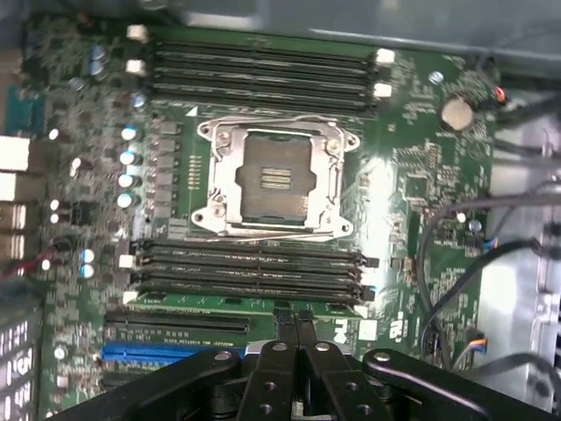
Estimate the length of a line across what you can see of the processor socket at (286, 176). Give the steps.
Physical size ~ 8.4 cm
Endpoints: (209, 173), (341, 179)
Apparent size = sqrt((341 - 209)**2 + (179 - 173)**2) = 132 px
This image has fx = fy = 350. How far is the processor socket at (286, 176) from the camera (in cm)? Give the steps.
Depth = focal length * physical size / apparent size = 350 * 8.4 / 132 = 22.3 cm
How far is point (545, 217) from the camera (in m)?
0.243
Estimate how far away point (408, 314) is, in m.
0.230
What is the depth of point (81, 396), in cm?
22.3
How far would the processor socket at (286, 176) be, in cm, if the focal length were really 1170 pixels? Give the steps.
Depth = focal length * physical size / apparent size = 1170 * 8.4 / 132 = 74.5 cm
